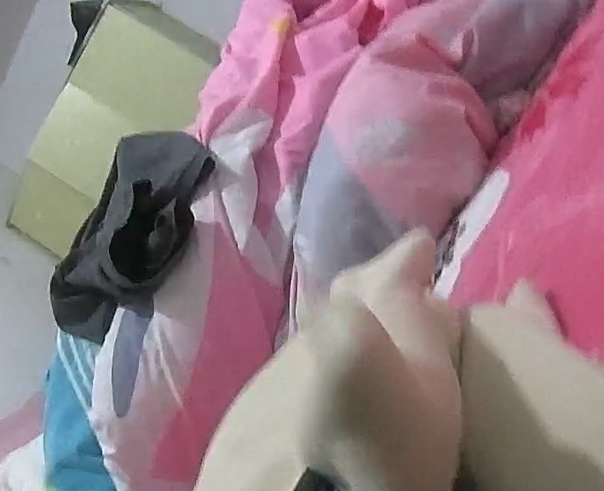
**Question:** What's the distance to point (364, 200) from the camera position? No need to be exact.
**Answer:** 558 mm

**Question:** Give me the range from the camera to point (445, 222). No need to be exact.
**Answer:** 552 mm

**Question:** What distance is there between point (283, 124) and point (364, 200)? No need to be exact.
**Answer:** 223 mm

